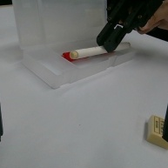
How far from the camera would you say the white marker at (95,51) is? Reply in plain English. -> Roughly 31 cm from the viewpoint.
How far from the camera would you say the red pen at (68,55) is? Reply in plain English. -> Roughly 30 cm from the viewpoint.
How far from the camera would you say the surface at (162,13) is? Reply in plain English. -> Roughly 34 cm from the viewpoint.
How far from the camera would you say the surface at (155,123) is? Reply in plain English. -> Roughly 20 cm from the viewpoint.
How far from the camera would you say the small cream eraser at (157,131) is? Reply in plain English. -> Roughly 19 cm from the viewpoint.
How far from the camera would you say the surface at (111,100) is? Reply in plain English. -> Roughly 24 cm from the viewpoint.
